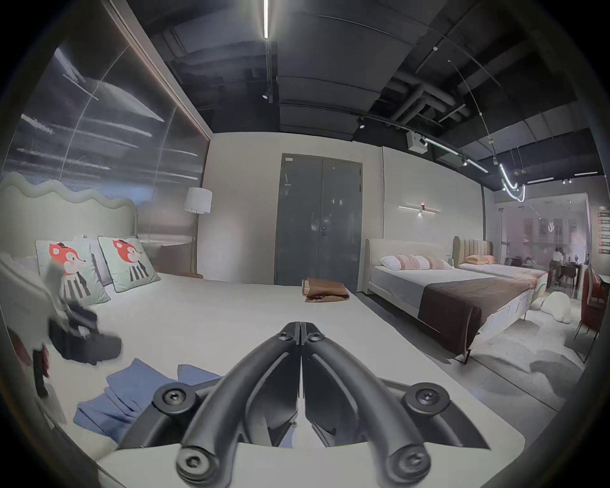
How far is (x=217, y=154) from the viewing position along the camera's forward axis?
2.778m

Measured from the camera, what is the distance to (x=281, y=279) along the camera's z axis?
2.986 metres

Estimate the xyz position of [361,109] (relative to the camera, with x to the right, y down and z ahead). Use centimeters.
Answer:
(82.6, -199.3, 208.5)

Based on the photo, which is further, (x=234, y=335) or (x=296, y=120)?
(x=296, y=120)

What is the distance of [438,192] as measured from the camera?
10.699 feet

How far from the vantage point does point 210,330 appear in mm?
575

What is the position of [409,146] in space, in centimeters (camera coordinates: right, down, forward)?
(227.1, -213.5, 314.2)

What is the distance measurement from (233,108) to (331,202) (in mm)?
2764

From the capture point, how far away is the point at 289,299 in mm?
1045

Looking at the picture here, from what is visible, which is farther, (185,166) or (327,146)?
(327,146)

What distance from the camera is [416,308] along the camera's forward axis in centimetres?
159.4

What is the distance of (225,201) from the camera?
281.8cm

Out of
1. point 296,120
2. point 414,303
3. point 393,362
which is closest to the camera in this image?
point 393,362

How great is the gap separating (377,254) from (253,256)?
2065mm

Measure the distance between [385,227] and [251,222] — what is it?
237.8 centimetres

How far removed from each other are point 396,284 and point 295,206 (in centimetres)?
196.0

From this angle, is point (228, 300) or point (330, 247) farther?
point (330, 247)

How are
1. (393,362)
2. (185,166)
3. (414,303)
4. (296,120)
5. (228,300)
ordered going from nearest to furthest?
1. (393,362)
2. (228,300)
3. (414,303)
4. (185,166)
5. (296,120)

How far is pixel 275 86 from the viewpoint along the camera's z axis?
1748 mm

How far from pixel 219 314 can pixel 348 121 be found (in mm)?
3085

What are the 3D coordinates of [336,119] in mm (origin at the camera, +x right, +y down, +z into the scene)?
(514, -2021, 2447)

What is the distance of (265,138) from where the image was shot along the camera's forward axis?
285.6 centimetres

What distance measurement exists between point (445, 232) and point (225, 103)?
5508 millimetres
